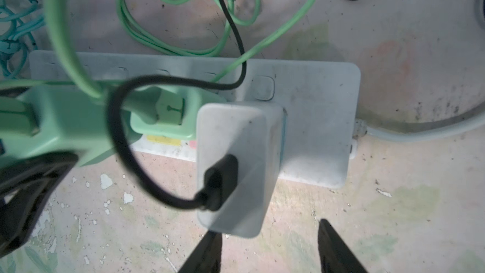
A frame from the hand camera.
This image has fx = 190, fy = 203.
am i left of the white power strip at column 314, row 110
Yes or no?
yes

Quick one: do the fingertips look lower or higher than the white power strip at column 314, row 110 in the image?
lower

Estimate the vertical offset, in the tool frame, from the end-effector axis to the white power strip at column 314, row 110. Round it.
up: 4 cm

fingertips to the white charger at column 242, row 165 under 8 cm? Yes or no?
yes

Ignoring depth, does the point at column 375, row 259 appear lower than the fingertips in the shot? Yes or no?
yes

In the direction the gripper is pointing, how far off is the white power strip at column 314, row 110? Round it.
about 5 cm

